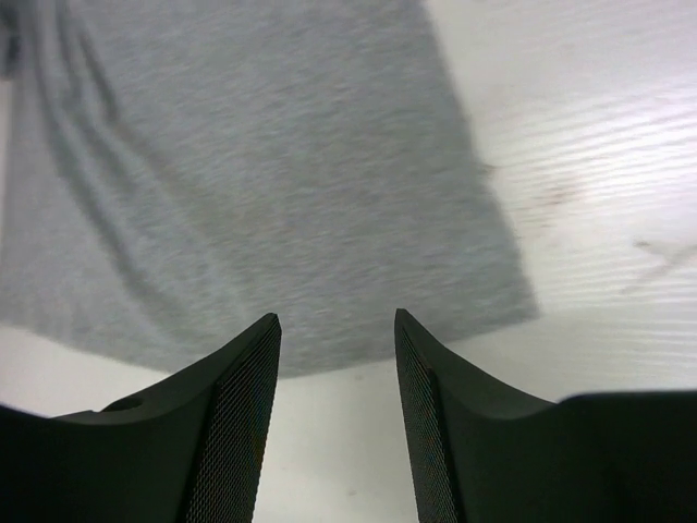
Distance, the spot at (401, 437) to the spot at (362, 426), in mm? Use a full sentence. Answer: The spot at (401, 437) and the spot at (362, 426) are 21 mm apart.
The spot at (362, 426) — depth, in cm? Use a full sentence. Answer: The z-distance from the camera to the spot at (362, 426) is 21.8 cm.
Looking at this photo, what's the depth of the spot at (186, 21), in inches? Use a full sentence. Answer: Seen from the camera, the spot at (186, 21) lies at a depth of 10.6 in.
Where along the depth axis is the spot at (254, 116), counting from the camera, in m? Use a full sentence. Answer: Measured from the camera, the spot at (254, 116) is 0.246 m away.
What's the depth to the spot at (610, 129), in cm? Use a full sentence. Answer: The camera sees the spot at (610, 129) at a depth of 16.8 cm.
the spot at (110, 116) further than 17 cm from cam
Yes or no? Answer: Yes.
